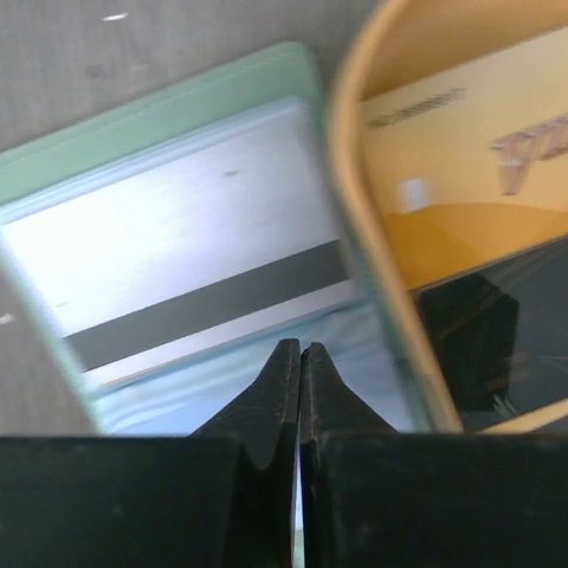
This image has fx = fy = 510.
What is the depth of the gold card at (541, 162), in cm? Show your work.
Actual size ~ 5.5 cm
Endpoints: (500, 51), (567, 233)
Apparent size = sqrt((567 - 500)**2 + (233 - 51)**2) = 194 px
Distance from the camera = focal length * actual size / apparent size = 510 * 5.5 / 194 = 14.5 cm
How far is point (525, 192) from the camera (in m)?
0.144
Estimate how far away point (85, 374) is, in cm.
15.5
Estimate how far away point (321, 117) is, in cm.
14.4
